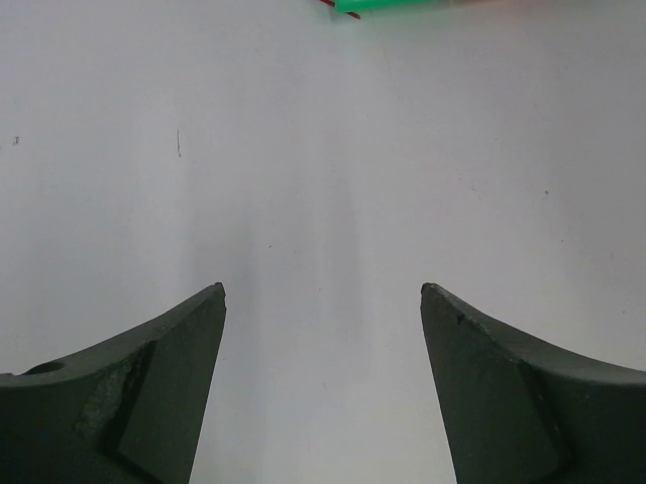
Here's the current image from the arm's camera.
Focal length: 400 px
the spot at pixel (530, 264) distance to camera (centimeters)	35.0
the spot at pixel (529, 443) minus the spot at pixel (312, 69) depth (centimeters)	-29.6
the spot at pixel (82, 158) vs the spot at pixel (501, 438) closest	spot at pixel (501, 438)
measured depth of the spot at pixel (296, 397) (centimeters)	32.2
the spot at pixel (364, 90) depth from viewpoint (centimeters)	36.7
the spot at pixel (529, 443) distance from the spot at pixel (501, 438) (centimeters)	1.2
